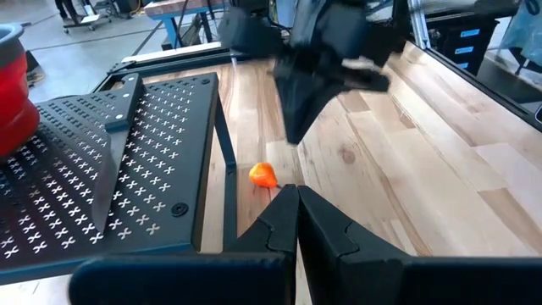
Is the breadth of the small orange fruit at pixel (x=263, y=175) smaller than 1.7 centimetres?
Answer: no
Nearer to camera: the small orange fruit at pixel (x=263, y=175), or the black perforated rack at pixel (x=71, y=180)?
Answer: black perforated rack
